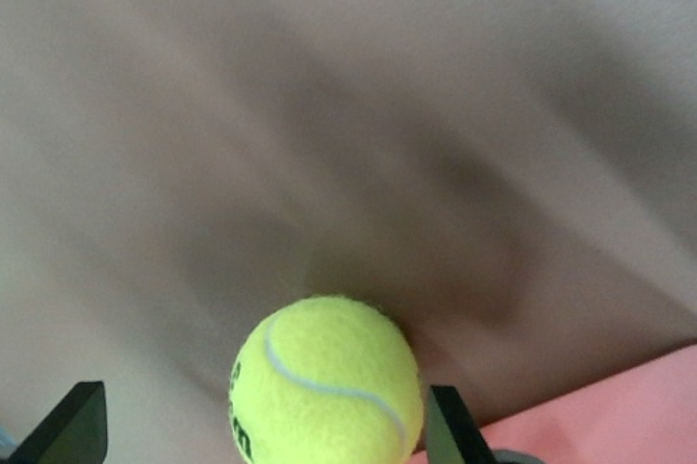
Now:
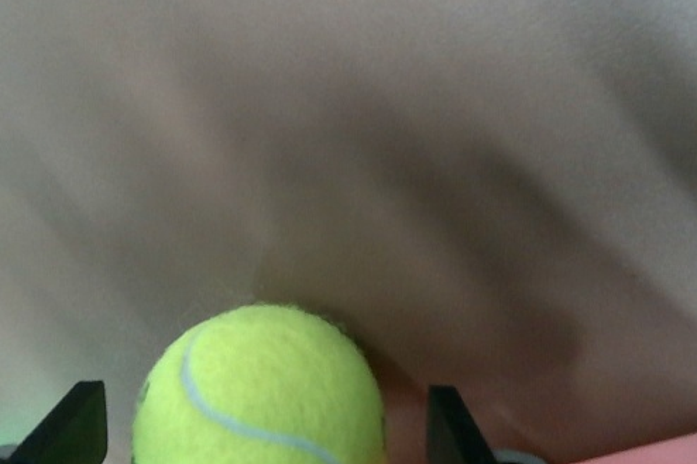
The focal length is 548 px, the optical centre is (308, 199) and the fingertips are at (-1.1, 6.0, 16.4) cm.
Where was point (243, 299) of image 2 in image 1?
[299, 292]
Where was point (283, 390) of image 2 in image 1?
[345, 358]
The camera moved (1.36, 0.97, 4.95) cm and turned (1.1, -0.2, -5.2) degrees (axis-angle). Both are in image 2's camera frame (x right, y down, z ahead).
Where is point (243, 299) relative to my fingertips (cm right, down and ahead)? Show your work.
Match in image 1: (299, 292)
Lens distortion: small
Corrected for the turn = (299, 292) rotated by (-1.1, 0.2, 5.2) degrees = (292, 302)
Parallax in x = 292 - 243 = 49 px
Pixels from centre = 292 - 308 = -16 px
Depth = (focal length · move right - pixels from centre · move ahead) / parallax = (548 · 1.36 - (-16) · 4.95) / 49 = (745.28 - (-79.2)) / 49 = 824.48 / 49 = 16.8 cm
Right of the camera = (x - centre x) · depth / focal length = (243 - 308) · 16.8 / 548 = -2.0 cm
Down from the camera = (y - centre y) · depth / focal length = (299 - 199) · 16.8 / 548 = 3.1 cm
Offset = (right, down, depth) - fingertips = (-2.0, 3.1, 16.8) - (-1.1, 6.0, 16.4) = (-0.9, -2.9, 0.4) cm
Between the fingers? no
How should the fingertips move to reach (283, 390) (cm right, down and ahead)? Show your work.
Match in image 1: (345, 358)
Lens distortion: small
Corrected for the turn = (345, 358) rotated by (-1.1, 0.2, 5.2) degrees = (332, 372)
Parallax in x = 332 - 283 = 49 px
Pixels from centre = 332 - 308 = 24 px
Depth = (focal length · move right - pixels from centre · move ahead) / parallax = (548 · 1.36 - 24 · 4.95) / 49 = (745.28 - 118.8) / 49 = 626.48 / 49 = 12.8 cm
Right of the camera = (x - centre x) · depth / focal length = (283 - 308) · 12.8 / 548 = -0.6 cm
Down from the camera = (y - centre y) · depth / focal length = (390 - 199) · 12.8 / 548 = 4.5 cm
Offset = (right, down, depth) - fingertips = (-0.6, 4.5, 12.8) - (-1.1, 6.0, 16.4) = (0.5, -1.5, -3.6) cm
Between the fingers? no
